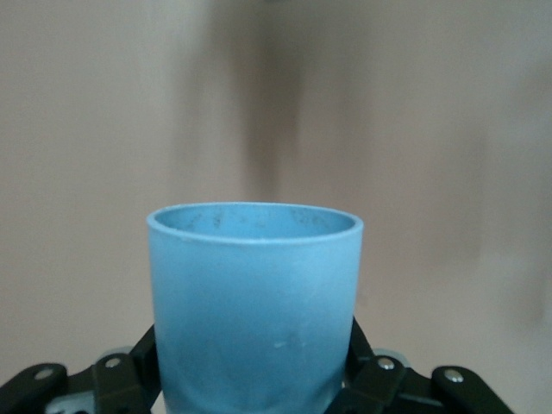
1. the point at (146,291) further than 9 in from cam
yep
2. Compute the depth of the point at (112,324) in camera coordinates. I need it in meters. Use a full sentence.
Seen from the camera, the point at (112,324) lies at a depth of 0.41 m.
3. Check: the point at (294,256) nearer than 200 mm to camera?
yep
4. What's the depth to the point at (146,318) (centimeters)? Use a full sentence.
The camera is separated from the point at (146,318) by 42 cm.
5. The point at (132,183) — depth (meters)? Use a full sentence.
The distance between the lens and the point at (132,183) is 0.40 m.
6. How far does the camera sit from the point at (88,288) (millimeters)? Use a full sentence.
The depth of the point at (88,288) is 405 mm.
